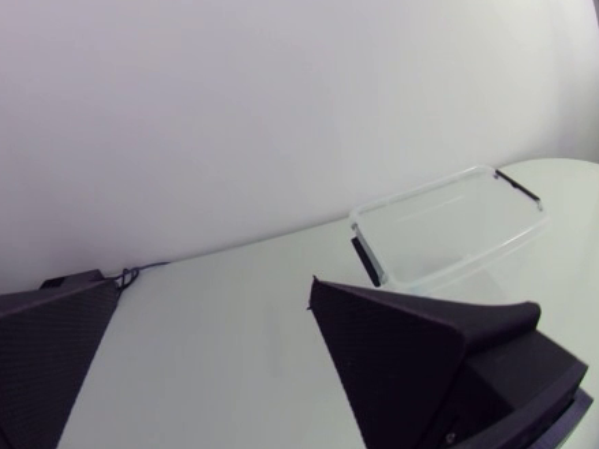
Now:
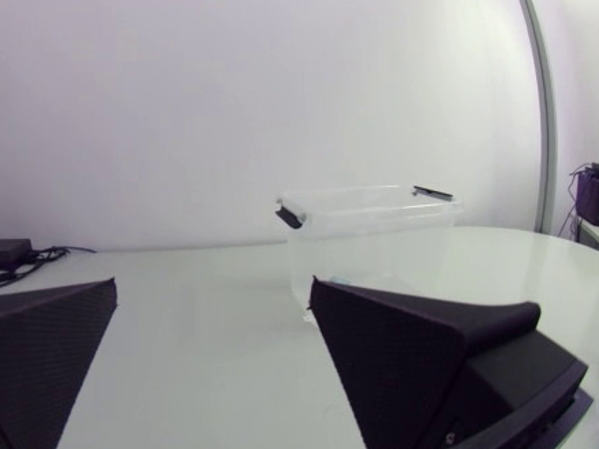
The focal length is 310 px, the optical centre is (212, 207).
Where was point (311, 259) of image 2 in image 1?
hidden
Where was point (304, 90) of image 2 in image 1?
[349, 42]
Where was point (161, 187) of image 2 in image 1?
[217, 189]
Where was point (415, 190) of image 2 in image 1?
[497, 176]
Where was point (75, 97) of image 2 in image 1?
[91, 122]
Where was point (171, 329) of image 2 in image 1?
[264, 372]
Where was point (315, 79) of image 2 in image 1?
[359, 26]
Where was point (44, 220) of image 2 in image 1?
[107, 247]
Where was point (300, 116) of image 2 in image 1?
[352, 75]
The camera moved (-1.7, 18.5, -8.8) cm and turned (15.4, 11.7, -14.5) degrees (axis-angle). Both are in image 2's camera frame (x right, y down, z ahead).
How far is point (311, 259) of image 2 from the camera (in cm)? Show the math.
In image 1: hidden, so can't triangulate
Estimated depth ~ 40.4 cm
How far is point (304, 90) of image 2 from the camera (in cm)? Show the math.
In image 1: (349, 42)
Lens distortion: too large to triangulate
Estimated depth ~ 73.5 cm
